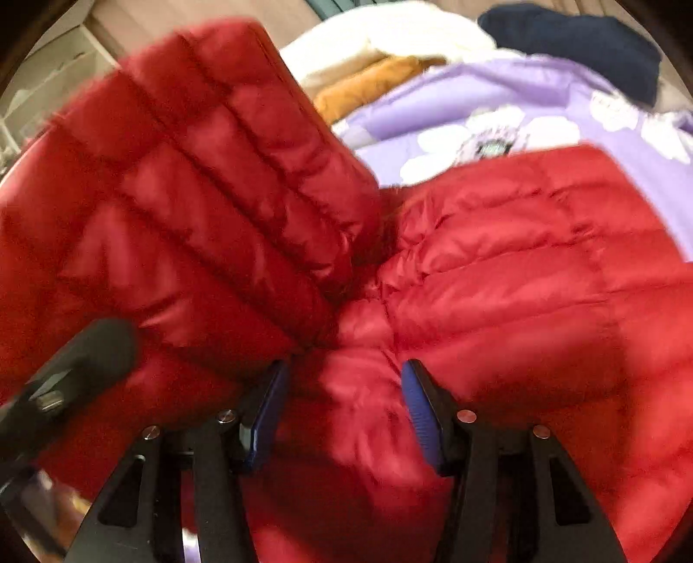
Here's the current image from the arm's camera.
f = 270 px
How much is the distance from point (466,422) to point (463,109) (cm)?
roughly 40.7 cm
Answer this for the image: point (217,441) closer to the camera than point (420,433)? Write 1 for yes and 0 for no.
1
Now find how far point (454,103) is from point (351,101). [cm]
roughly 16.5 cm
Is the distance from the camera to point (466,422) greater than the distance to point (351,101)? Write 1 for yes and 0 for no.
0
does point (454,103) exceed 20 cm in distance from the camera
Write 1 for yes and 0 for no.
1
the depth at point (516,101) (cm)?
roughly 24.8 cm
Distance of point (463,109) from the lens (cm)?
roughly 29.4 cm
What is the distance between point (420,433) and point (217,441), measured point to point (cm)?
roughly 6.9 cm
